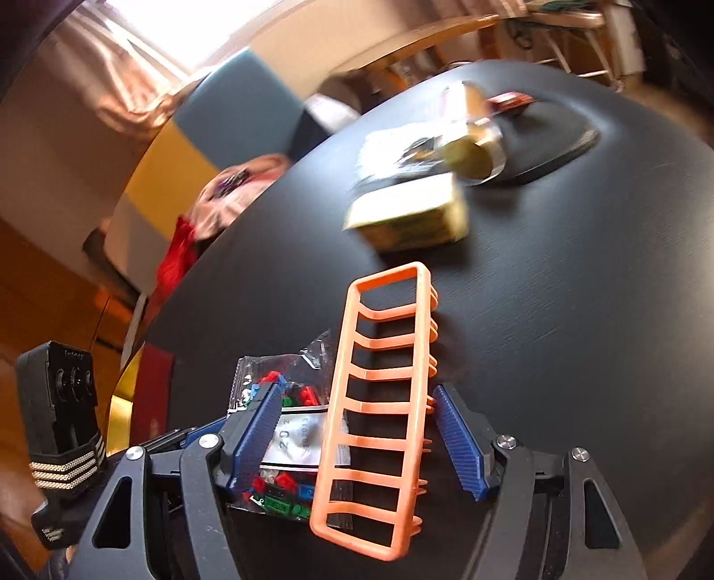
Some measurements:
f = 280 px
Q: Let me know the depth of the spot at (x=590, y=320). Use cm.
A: Its depth is about 9.6 centimetres.
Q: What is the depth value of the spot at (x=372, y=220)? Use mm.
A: It's roughly 168 millimetres from the lens.
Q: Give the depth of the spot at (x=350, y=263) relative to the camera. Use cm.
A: Around 20.9 centimetres.
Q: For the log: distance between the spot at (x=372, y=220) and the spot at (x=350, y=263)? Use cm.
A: That's roughly 4.9 centimetres.
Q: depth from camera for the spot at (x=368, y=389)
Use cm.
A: Close to 15.2 centimetres.
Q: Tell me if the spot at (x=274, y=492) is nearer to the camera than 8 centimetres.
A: no
